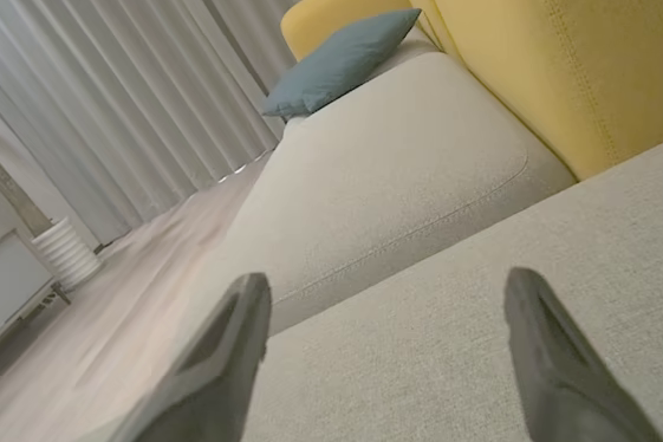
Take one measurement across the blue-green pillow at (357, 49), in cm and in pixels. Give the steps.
Physical span ≈ 49.5 cm
Edges: (278, 115), (404, 11)
Span in pixels = √((404 − 278)² + (115 − 11)²) = 163 px
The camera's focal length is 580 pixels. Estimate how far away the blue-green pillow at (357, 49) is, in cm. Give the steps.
Depth = focal length × physical span / span in pixels = 580 × 49.5 / 163 = 176.1 cm
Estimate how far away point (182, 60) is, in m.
3.68
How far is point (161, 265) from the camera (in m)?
2.75
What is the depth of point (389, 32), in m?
1.73
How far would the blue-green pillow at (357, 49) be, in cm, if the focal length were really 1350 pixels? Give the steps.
Depth = focal length × physical span / span in pixels = 1350 × 49.5 / 163 = 410.0 cm
